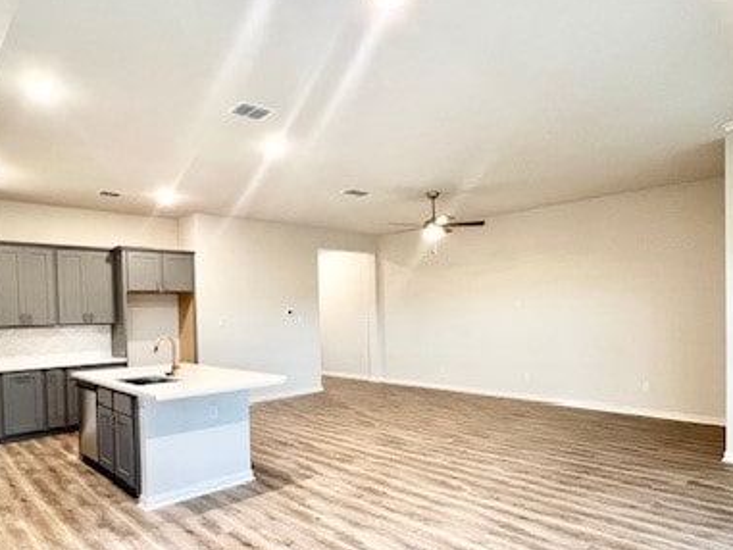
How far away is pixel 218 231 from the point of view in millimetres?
7693

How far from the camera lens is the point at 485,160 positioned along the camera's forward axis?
5.34 m

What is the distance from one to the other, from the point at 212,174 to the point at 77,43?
261 cm

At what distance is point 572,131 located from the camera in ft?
14.9

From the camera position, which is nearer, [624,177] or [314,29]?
[314,29]

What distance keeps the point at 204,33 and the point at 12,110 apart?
1.84m

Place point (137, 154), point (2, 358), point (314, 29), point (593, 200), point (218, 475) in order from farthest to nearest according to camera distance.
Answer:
point (593, 200), point (2, 358), point (137, 154), point (218, 475), point (314, 29)

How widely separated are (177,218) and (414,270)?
160 inches

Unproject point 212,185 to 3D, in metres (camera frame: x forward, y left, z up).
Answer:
(6.01, 1.73, 0.96)

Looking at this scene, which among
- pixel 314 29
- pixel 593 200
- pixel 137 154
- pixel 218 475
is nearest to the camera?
pixel 314 29

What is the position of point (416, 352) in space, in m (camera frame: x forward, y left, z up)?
(9.41, -0.89, -1.45)

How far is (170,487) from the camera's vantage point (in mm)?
3806

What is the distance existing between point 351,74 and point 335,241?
5965 mm

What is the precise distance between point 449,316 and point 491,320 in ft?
2.68

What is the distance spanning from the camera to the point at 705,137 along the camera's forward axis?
4.76 metres

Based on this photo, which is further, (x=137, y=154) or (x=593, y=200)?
(x=593, y=200)

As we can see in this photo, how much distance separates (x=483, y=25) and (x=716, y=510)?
3.45 meters

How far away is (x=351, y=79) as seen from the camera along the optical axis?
350cm

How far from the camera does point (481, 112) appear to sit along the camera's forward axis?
4096 millimetres

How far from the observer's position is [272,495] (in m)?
3.89

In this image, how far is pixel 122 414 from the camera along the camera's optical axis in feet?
13.3

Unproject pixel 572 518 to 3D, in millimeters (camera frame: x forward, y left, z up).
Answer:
(3384, -1364, -1630)
